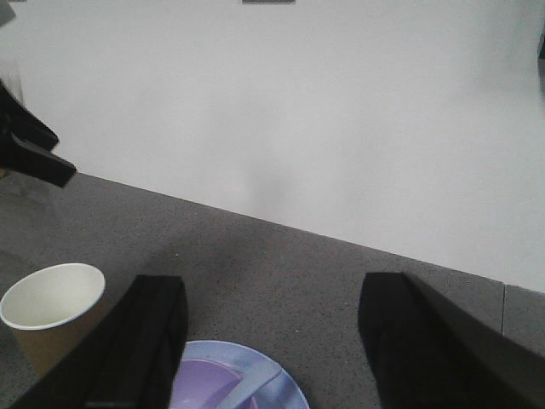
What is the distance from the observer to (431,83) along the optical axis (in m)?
0.534

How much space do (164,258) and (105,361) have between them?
0.605 m

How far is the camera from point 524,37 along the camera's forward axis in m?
0.468

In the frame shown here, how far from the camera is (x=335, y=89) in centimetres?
59.7

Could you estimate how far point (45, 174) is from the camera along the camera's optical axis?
1.122ft

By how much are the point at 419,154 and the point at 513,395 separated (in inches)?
21.49

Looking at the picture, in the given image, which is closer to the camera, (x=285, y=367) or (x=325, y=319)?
(x=285, y=367)

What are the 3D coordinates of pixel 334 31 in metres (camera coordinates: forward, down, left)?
(0.564, -0.215, -0.082)

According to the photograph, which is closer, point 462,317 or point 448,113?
point 462,317

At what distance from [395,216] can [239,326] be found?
0.930 ft

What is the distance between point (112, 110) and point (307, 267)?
492mm

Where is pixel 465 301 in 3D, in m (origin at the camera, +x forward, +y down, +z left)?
(0.564, 0.147, -0.257)

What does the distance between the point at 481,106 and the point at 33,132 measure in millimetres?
495

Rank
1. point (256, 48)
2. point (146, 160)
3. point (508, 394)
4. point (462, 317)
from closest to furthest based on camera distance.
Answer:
point (508, 394)
point (462, 317)
point (256, 48)
point (146, 160)

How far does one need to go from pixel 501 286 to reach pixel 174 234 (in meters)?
0.508

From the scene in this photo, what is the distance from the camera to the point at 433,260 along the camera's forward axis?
2.086 ft

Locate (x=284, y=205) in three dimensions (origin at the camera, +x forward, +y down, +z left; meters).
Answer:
(0.724, 0.025, -0.021)

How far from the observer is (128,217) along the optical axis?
77.3 centimetres

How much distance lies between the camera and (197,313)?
1.800 ft

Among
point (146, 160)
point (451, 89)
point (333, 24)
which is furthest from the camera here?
point (146, 160)

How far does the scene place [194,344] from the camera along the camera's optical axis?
46.4 cm

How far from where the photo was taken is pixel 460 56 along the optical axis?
0.507 metres

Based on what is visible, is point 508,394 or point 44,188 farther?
point 44,188
